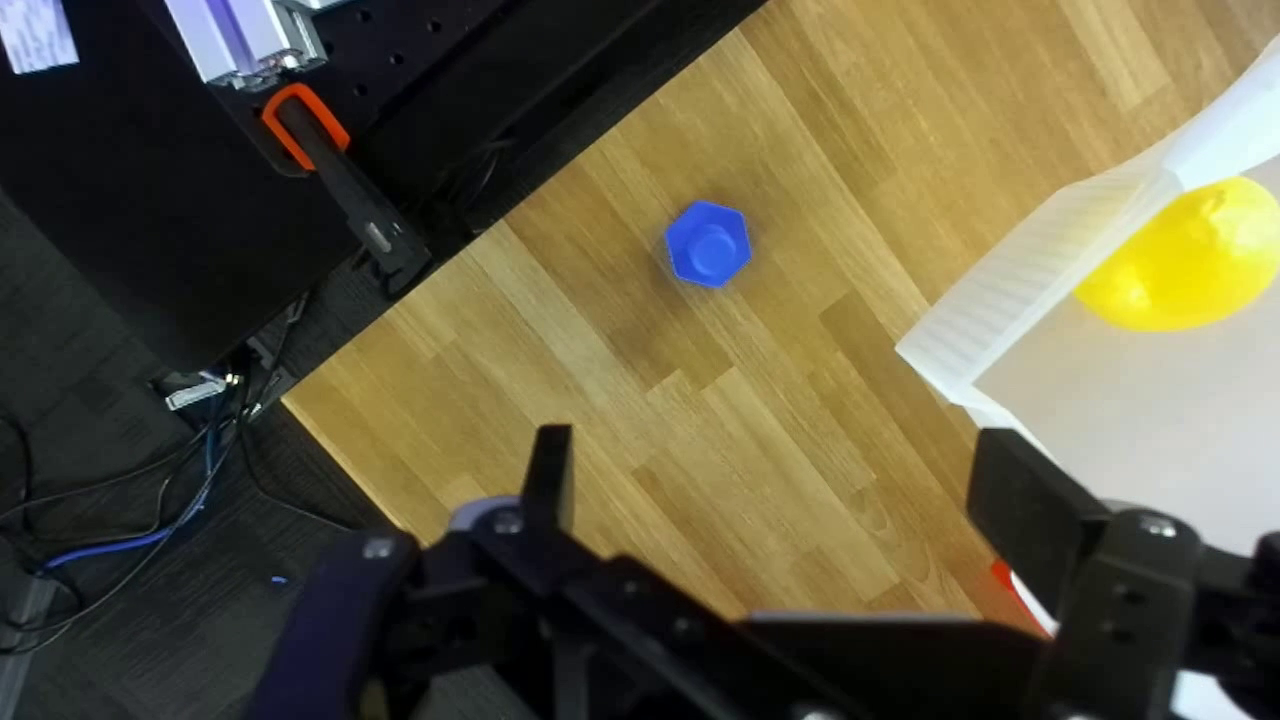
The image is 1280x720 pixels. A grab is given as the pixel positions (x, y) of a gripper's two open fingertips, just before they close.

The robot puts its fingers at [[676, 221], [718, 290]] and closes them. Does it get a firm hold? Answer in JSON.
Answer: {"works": true}

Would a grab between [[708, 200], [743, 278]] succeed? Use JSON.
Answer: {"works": true}

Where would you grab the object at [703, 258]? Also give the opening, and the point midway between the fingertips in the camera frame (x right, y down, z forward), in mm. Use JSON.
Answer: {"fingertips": [[673, 265], [748, 230]], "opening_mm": 44, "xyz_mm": [38, -61, 391]}

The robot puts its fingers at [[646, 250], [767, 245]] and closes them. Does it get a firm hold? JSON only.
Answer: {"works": true}

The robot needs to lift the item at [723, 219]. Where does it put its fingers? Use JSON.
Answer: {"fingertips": [[652, 266], [763, 219]]}

